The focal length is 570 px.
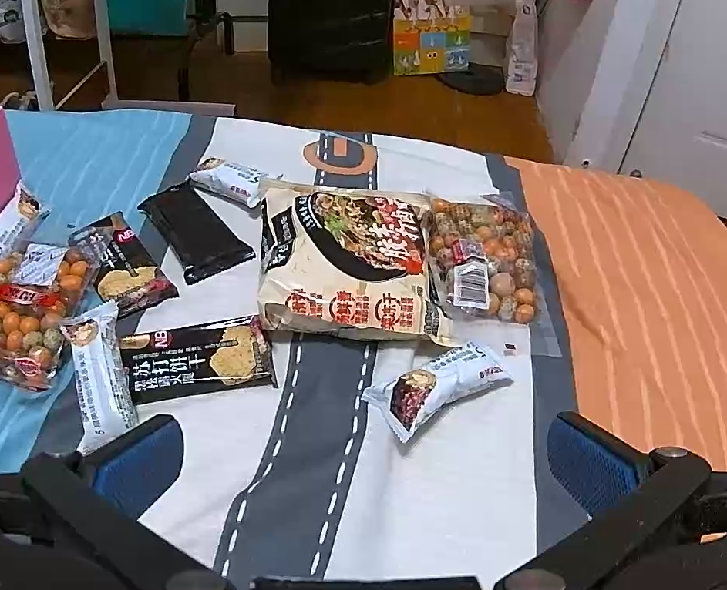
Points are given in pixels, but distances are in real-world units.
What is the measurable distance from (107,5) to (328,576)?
4.776ft

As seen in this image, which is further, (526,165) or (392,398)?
(526,165)

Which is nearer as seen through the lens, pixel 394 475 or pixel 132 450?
pixel 132 450

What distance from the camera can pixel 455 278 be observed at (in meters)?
0.46

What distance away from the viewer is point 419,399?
1.199 ft

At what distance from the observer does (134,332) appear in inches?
16.84

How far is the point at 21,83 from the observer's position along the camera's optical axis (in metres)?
1.55

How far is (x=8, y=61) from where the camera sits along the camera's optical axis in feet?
5.37

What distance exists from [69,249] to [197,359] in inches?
6.91

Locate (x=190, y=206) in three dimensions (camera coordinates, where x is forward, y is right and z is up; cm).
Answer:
(52.0, -16.1, 8.2)

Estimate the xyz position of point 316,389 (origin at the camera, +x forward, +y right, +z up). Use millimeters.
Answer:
(395, -32, -65)

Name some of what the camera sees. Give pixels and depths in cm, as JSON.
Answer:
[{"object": "large cream noodle bag", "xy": [349, 269], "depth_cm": 42.5}, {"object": "small white snack packet", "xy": [438, 384], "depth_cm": 37.4}, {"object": "plain black packet", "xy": [195, 234], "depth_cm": 49.4}]

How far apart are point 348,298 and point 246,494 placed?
15.7 cm

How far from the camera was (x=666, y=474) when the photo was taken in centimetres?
7.9

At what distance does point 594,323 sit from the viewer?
0.45 meters

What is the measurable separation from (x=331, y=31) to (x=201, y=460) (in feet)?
4.92

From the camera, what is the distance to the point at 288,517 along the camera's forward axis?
31.7 cm
